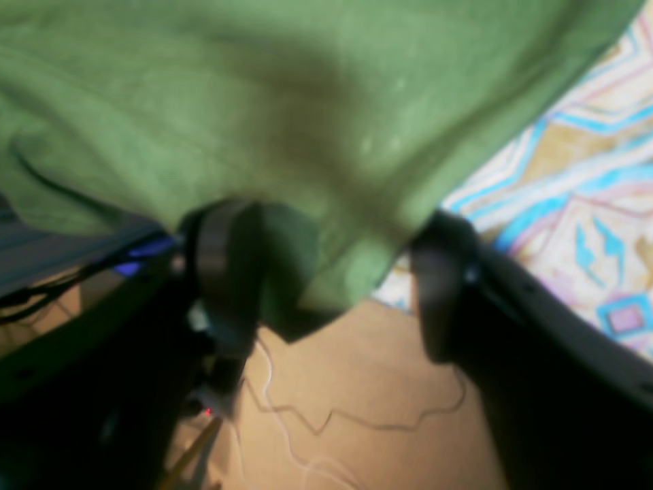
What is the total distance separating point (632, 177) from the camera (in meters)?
0.09

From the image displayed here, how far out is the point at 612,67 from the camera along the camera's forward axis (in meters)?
0.09

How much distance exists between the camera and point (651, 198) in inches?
3.57

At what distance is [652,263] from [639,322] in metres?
0.02

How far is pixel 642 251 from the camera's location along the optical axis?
95 millimetres

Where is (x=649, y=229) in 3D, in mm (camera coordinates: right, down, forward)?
(82, -4, 93)

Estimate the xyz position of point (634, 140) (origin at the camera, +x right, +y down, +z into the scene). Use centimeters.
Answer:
(7.4, -2.5, 8.8)

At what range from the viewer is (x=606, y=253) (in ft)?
0.32

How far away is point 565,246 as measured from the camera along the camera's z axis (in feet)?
0.33

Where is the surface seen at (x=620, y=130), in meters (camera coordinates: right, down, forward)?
(0.071, -0.028, 0.089)

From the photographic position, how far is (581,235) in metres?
0.10

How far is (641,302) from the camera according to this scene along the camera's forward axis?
0.326 ft

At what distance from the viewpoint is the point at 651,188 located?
9.0 centimetres
